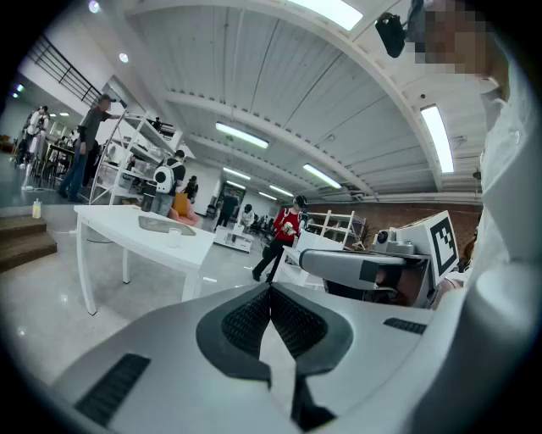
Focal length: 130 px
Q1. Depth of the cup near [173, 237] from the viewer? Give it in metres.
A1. 0.498 metres from the camera.

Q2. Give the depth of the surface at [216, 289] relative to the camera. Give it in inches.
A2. The depth is 59.3 inches.

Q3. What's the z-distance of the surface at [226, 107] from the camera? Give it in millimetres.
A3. Its depth is about 2010 millimetres.

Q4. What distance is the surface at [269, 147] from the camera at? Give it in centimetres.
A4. The surface at [269, 147] sits about 330.0 centimetres away.

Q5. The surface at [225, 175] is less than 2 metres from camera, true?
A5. Nope

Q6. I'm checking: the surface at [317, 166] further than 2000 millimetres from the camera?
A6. Yep

